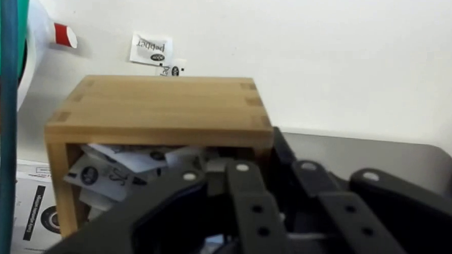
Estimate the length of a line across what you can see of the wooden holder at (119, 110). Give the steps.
Real size: about 9.8 cm
Edges: (50, 165), (257, 91)
Size in pixels = sqrt((257 - 50)^2 + (165 - 91)^2) = 220 px
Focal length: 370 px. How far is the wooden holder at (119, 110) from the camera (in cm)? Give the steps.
Depth = focal length * real size / size in pixels = 370 * 9.8 / 220 = 16.5 cm
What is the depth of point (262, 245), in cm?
8.3
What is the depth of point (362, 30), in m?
0.336
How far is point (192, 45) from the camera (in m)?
0.336
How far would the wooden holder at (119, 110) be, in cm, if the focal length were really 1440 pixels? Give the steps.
Depth = focal length * real size / size in pixels = 1440 * 9.8 / 220 = 64.1 cm
